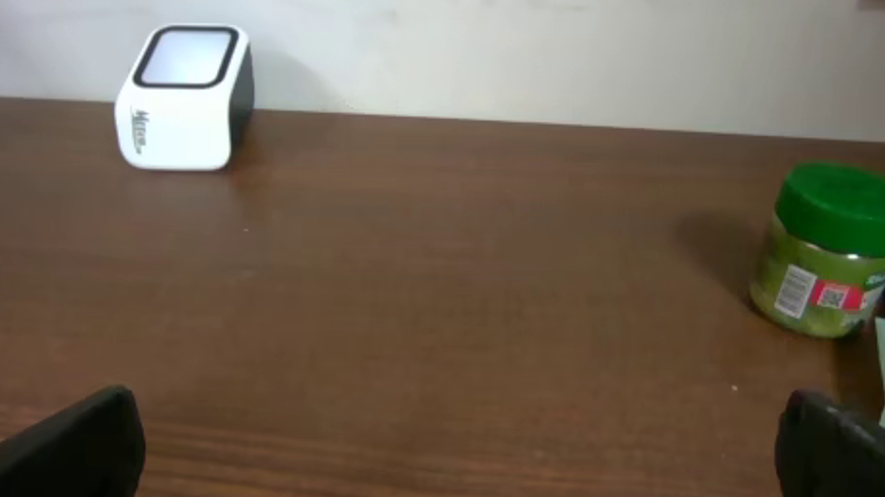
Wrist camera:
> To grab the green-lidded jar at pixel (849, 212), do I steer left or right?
The green-lidded jar at pixel (849, 212)? right.
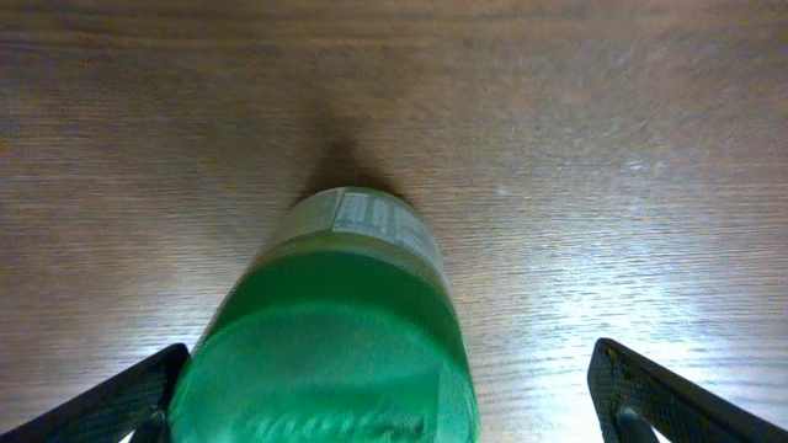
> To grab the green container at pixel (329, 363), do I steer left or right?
The green container at pixel (329, 363)? left.
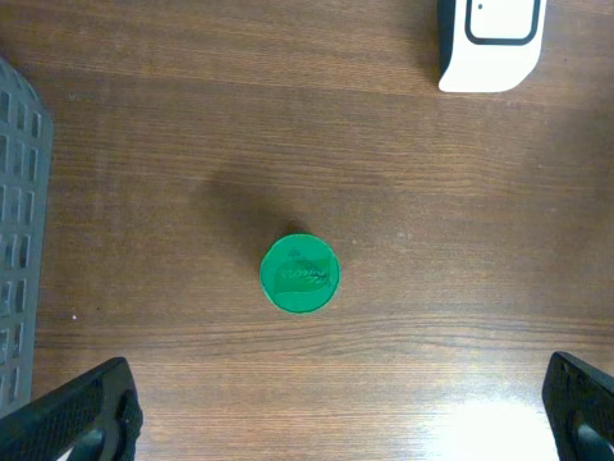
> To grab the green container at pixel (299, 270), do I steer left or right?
The green container at pixel (299, 270)? left.
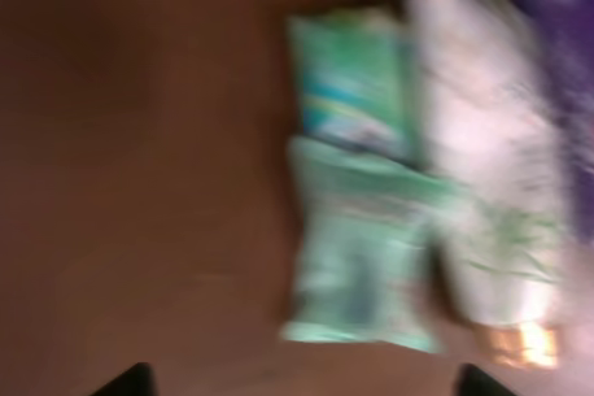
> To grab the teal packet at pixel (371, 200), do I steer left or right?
The teal packet at pixel (371, 200)? right.
